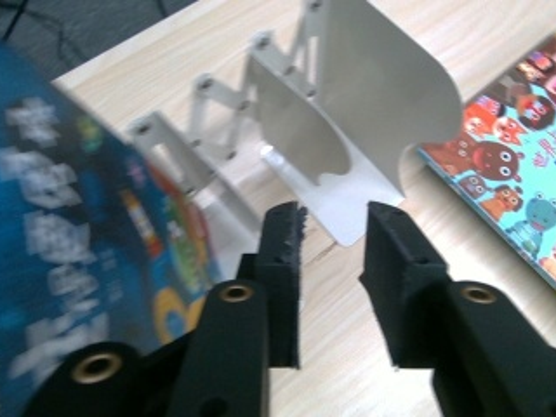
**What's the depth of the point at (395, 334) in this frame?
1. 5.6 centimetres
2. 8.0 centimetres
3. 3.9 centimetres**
2

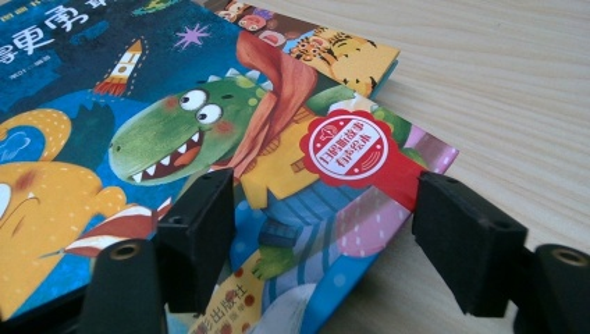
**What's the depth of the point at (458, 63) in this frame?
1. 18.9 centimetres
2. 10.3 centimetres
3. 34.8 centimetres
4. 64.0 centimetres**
1

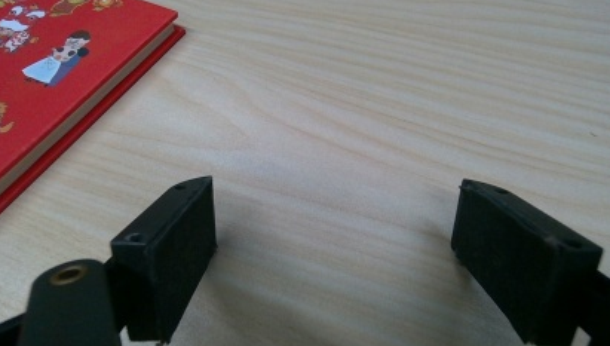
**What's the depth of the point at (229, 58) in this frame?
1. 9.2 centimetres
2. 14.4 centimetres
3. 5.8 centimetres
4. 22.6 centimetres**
2

